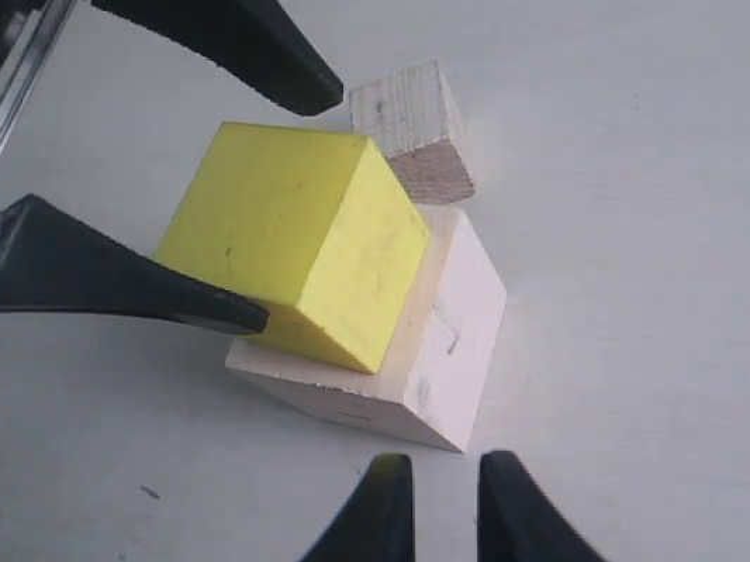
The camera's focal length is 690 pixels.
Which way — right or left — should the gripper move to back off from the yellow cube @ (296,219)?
Right

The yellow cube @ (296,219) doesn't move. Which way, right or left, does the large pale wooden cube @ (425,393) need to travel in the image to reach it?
Left

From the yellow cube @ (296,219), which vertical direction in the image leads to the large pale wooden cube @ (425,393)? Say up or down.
Down

